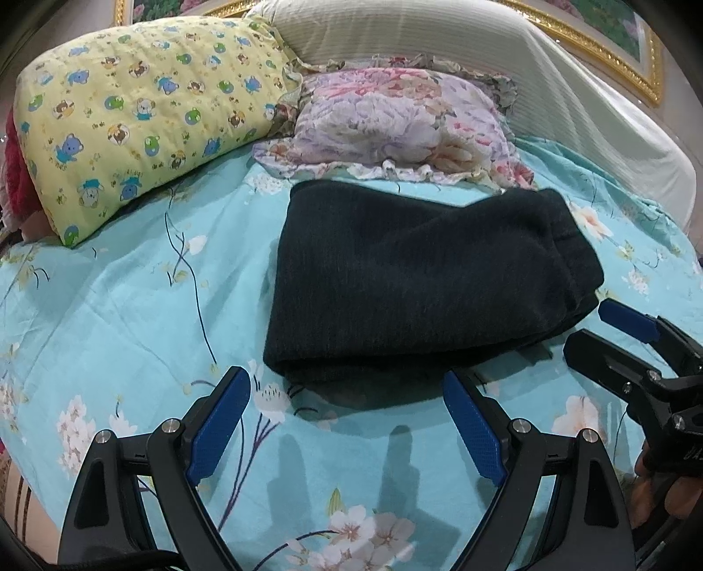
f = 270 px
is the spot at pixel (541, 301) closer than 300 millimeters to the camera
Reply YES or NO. YES
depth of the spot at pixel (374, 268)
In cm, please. 15.1 centimeters
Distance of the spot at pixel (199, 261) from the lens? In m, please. 0.224 meters
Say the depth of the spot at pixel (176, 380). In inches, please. 5.8 inches
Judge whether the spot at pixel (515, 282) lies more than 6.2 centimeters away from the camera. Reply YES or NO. YES
